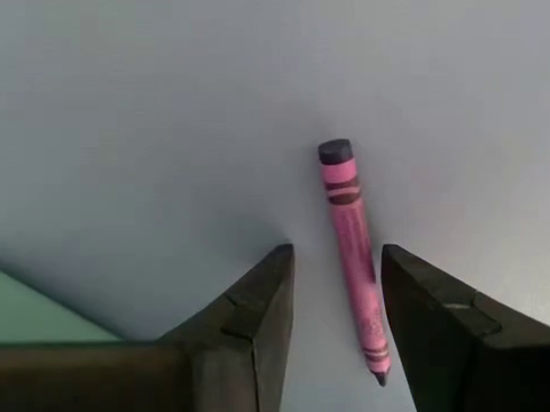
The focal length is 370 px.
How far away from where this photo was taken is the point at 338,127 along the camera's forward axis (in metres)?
0.088

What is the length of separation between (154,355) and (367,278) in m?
0.077

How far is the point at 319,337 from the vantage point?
4.68 inches

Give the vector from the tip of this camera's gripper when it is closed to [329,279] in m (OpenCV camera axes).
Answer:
(-0.002, 0.004, 0.000)

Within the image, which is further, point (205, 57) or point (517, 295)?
point (517, 295)

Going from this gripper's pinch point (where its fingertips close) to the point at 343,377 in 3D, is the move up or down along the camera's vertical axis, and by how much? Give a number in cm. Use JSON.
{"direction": "down", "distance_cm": 4.2}

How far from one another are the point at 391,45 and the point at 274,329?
66 millimetres

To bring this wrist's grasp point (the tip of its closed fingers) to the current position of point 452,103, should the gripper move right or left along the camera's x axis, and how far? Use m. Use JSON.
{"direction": "right", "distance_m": 0.025}

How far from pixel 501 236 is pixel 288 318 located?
68 mm

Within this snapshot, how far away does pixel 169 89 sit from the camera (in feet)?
0.269

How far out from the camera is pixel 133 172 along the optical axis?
90 mm

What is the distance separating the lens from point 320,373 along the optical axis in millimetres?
127

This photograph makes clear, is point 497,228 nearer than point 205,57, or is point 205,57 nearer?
point 205,57

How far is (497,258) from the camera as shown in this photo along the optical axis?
0.111 metres

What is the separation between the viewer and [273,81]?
0.271 feet

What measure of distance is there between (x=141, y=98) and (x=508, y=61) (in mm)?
84

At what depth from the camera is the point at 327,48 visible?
80mm

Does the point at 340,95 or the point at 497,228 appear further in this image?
the point at 497,228

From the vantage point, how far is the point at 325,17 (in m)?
0.077

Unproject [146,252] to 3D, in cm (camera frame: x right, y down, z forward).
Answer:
(-3.3, 1.2, 10.0)

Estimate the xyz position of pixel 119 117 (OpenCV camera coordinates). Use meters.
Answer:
(-0.034, -0.019, 0.084)

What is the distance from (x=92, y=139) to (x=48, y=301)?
47 millimetres

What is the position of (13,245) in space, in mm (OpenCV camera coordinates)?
(-64, 10, 96)

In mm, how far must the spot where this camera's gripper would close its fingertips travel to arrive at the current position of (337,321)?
20

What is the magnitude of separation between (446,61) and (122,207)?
0.084 metres
